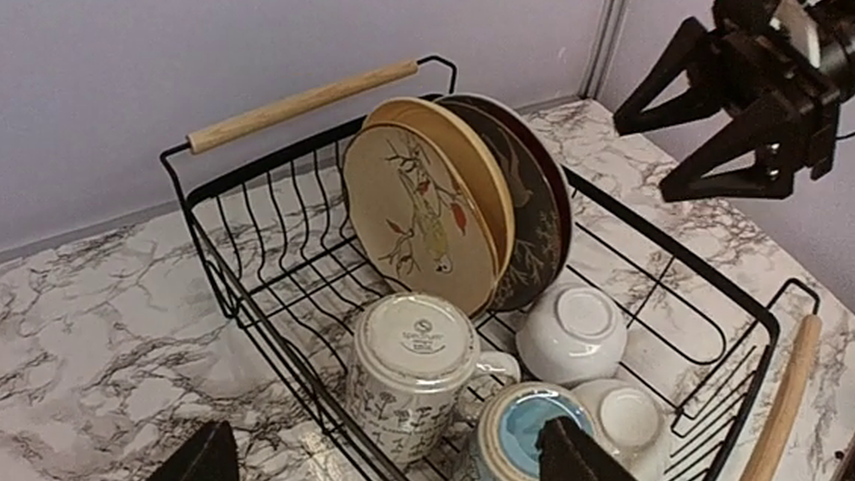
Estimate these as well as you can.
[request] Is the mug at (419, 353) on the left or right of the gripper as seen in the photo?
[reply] Right for the mug at (419, 353).
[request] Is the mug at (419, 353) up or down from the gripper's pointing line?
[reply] To aim directly at the mug at (419, 353), the end effector must shift, in its own frame, down.
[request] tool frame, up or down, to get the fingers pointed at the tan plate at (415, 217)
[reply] For pointing at the tan plate at (415, 217), the required vertical shift in the end effector's frame is down.
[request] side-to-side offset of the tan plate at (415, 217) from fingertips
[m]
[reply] Best guess: 0.03 meters right.
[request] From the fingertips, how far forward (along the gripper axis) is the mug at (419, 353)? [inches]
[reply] Something like 7 inches.
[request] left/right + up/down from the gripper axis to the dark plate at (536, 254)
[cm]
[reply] Move the gripper 13 centimeters right and 15 centimeters down.
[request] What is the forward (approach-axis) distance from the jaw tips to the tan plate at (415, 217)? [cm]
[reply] Approximately 36 centimeters.
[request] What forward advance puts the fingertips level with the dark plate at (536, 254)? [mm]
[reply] About 311 millimeters along the axis.
